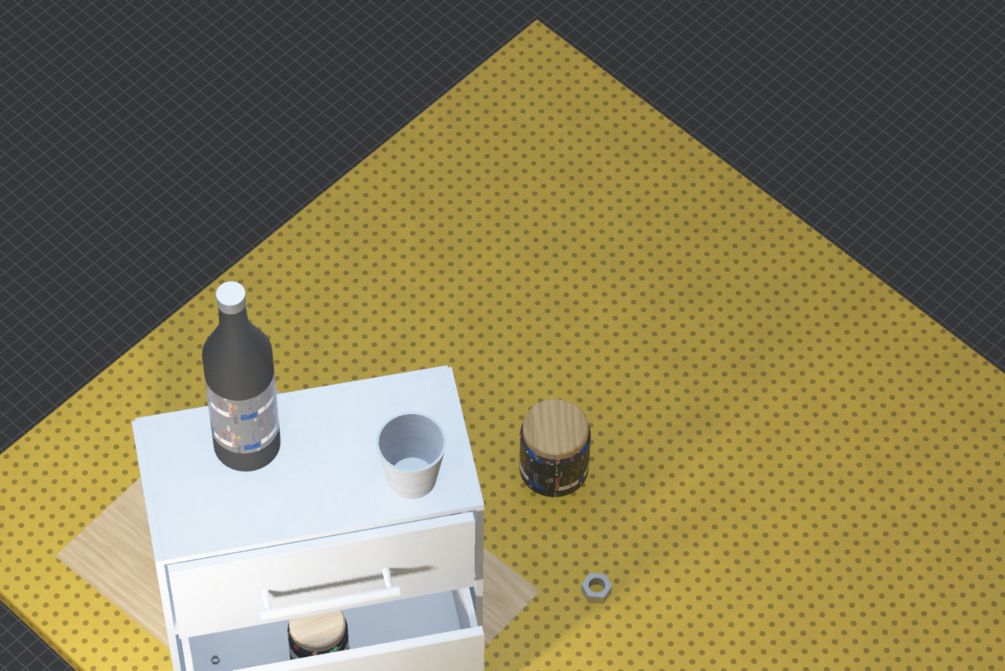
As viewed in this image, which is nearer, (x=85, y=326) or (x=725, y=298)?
(x=725, y=298)

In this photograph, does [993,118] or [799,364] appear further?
[993,118]

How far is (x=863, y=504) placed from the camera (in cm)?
391.1

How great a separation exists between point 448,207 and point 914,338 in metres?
0.631

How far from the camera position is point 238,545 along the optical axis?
348.2 centimetres

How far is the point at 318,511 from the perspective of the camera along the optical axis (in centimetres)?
350.6

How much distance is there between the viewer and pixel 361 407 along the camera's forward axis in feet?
11.751

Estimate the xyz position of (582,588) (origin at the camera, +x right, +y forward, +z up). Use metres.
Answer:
(0.098, 3.827, -0.306)

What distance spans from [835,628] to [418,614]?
50.3 cm

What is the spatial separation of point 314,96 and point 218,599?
1881 mm

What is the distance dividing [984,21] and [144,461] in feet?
7.620

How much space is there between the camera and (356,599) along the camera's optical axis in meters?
3.540

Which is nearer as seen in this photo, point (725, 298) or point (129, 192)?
point (725, 298)

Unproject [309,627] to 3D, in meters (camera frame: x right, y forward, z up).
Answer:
(-0.224, 3.666, -0.339)

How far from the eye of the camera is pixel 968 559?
12.696 feet

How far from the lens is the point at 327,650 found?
366.7 cm

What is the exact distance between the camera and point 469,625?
12.078 feet
